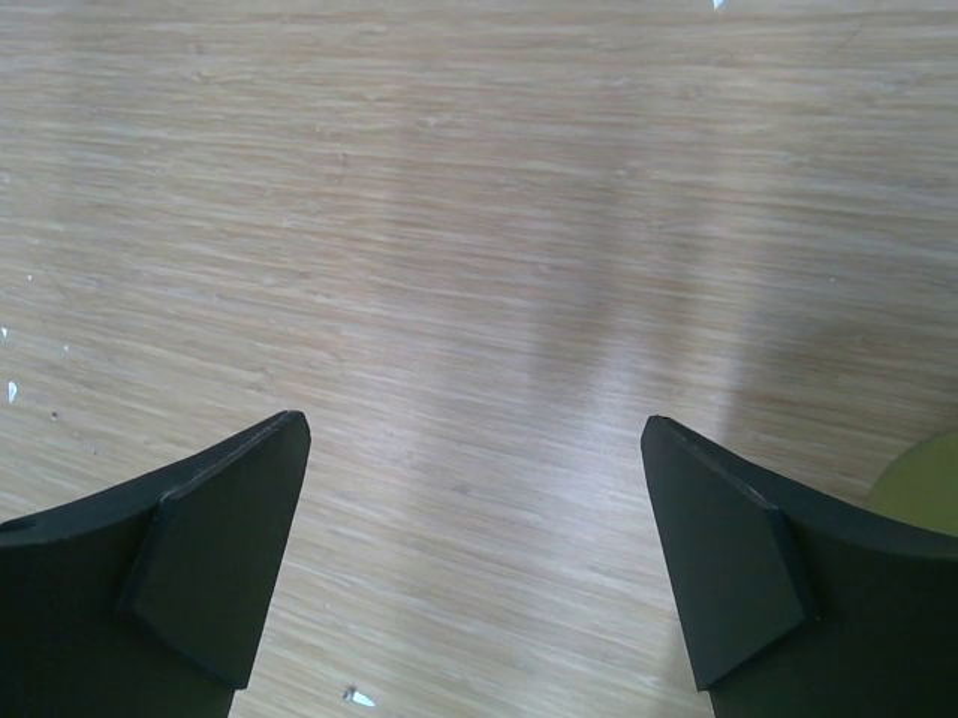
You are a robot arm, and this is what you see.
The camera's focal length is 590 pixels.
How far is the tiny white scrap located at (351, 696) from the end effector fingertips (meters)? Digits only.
0.295

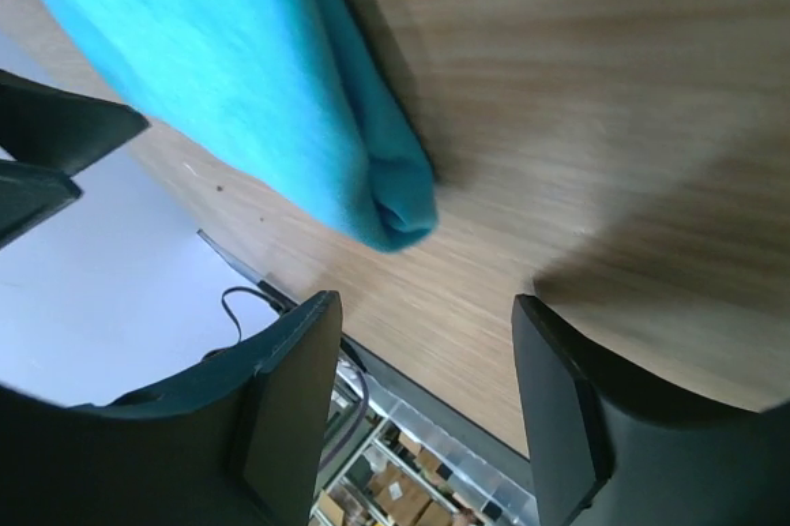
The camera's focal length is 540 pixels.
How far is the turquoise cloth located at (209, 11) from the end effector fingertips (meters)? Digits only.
0.087

